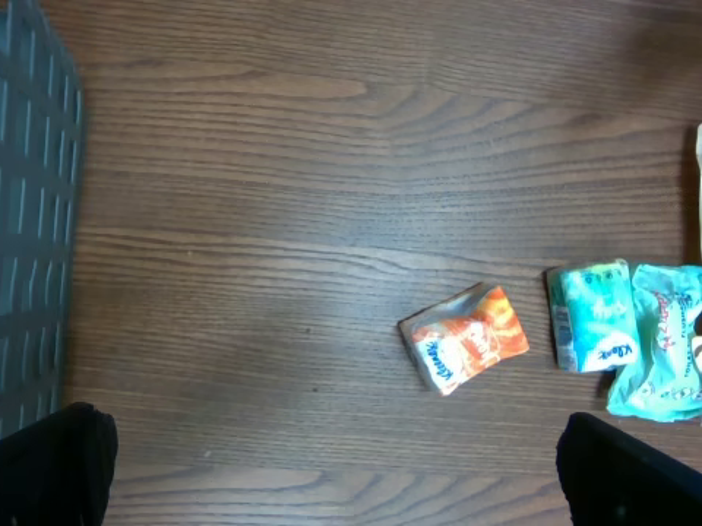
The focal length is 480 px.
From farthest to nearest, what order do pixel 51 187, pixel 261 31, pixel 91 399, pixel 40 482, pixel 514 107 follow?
pixel 514 107 > pixel 261 31 > pixel 91 399 > pixel 51 187 > pixel 40 482

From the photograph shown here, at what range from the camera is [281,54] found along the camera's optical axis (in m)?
0.344

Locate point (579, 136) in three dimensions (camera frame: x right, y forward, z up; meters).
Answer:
(0.177, 0.374, 0.098)

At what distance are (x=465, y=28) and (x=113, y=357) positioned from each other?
353mm

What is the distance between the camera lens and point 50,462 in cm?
7.6

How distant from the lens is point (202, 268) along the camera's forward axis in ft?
1.082

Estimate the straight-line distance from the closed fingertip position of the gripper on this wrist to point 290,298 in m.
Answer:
0.246

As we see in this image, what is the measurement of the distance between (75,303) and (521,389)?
32.6 centimetres

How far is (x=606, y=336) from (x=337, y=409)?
19.6 cm

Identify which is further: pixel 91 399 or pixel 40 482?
pixel 91 399

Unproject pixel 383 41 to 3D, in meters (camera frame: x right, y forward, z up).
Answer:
(0.024, 0.355, 0.165)

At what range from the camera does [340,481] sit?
33.8 cm

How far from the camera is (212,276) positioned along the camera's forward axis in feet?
1.085

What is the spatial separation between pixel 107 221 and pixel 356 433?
0.755ft

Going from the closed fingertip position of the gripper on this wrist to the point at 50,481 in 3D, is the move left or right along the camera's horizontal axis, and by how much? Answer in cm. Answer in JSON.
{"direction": "left", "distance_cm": 4.6}

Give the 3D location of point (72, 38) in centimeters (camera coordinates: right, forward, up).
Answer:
(-19.6, 32.3, 15.7)

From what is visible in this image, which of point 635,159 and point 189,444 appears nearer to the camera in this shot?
point 189,444

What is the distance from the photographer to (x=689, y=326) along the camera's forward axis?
1.114 feet

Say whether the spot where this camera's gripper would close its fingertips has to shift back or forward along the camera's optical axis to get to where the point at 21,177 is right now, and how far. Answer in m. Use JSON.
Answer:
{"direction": "forward", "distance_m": 0.118}

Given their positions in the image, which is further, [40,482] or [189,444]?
[189,444]

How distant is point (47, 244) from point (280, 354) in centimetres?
16.1

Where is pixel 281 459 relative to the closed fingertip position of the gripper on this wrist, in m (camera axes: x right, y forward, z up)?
(-0.045, 0.238, -0.105)

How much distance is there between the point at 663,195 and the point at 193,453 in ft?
1.331

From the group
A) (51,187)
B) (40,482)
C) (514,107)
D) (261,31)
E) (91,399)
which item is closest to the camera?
(40,482)

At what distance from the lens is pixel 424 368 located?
0.323 m

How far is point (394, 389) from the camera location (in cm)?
34.6

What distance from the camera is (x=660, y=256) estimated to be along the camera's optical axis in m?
0.379
